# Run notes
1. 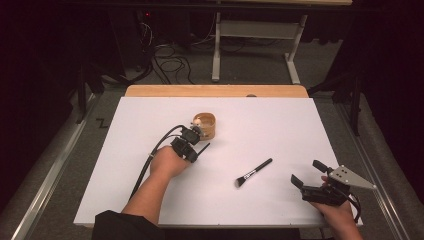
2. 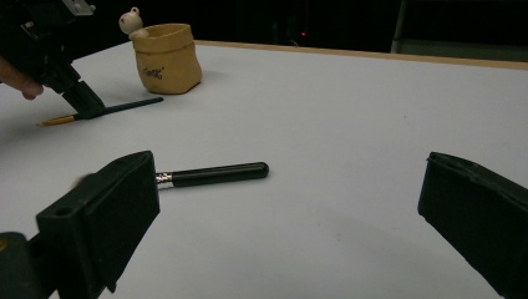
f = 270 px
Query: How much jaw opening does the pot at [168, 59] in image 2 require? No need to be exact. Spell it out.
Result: seventy-seven millimetres
